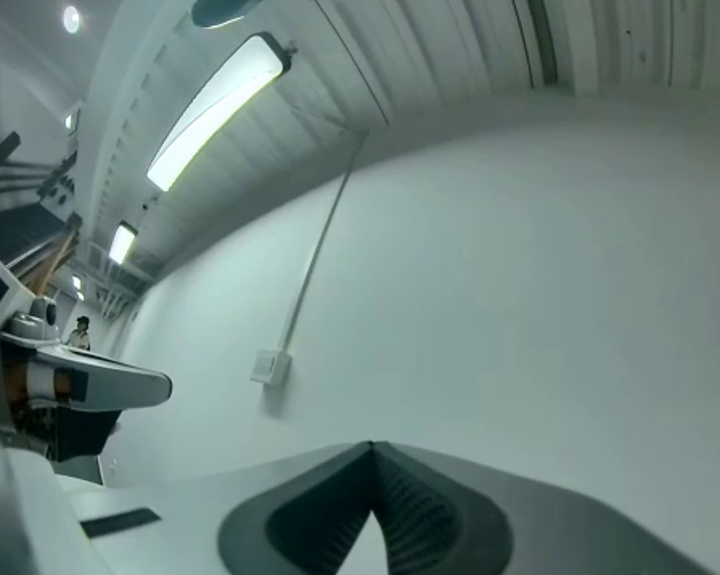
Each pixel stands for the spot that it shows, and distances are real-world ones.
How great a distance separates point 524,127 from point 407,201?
1.628 feet

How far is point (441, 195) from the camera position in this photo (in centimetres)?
64.5

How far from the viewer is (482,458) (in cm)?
27.3

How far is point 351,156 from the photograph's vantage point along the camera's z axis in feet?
3.752

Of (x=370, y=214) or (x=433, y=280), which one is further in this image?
(x=370, y=214)

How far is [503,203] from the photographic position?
0.519 m

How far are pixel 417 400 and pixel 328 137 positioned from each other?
145.1 cm

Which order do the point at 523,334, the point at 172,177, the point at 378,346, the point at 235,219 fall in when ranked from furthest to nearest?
the point at 235,219
the point at 172,177
the point at 378,346
the point at 523,334

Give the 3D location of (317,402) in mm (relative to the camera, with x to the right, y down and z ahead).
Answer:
(-93, 242, 477)

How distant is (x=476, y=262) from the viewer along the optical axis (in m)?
0.469

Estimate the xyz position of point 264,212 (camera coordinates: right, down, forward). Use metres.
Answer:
(-0.539, -0.429, 1.334)

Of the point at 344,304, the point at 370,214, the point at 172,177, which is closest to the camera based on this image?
the point at 344,304

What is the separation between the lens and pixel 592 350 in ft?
0.887

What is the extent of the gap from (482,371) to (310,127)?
148.8 centimetres

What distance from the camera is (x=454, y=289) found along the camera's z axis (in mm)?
461

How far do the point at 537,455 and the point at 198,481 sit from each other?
0.807 meters

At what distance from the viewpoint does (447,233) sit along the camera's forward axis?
0.554 metres

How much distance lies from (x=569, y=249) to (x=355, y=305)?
47.0 centimetres

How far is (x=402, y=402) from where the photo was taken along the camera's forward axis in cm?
38.7

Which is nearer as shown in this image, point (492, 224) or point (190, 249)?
point (492, 224)

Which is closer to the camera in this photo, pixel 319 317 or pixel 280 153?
pixel 319 317

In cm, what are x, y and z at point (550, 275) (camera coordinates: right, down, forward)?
(34.3, -3.1, 37.1)

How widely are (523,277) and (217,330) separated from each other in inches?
39.99
